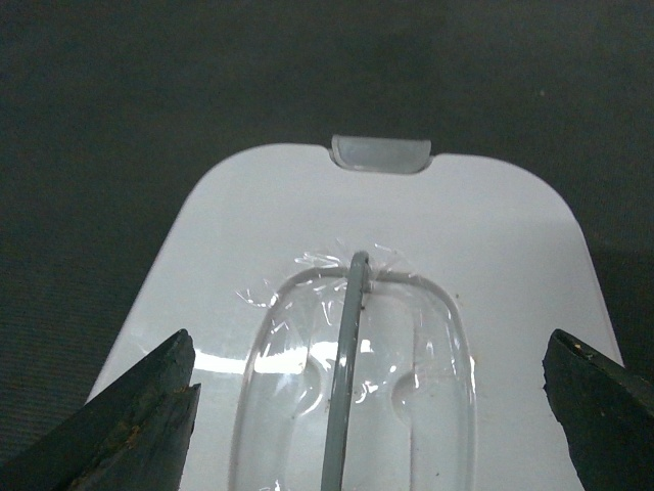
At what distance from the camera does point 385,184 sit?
208mm

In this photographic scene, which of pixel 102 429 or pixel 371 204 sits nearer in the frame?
pixel 102 429

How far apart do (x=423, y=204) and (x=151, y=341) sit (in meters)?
0.140

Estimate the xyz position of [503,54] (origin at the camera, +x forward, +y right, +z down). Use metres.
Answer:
(0.378, 0.154, -0.186)

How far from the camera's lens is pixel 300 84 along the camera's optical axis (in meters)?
0.360

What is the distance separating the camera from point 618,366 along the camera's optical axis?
8.3cm

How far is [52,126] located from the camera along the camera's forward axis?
336 mm

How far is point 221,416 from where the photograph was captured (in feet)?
0.504

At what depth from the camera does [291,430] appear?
0.512 ft

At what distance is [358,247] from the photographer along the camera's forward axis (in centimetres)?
19.9

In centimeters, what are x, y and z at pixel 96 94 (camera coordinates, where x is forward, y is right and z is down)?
(36.3, -21.2, -14.3)

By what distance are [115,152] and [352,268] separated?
22.6cm

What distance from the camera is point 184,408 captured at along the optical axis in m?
0.090

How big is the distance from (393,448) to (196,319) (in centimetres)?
9.5

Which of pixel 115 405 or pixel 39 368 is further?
pixel 39 368

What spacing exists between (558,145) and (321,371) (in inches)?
9.59

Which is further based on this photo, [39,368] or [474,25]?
[474,25]

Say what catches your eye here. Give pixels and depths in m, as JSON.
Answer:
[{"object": "white lid", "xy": [489, 235], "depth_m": 0.190}]
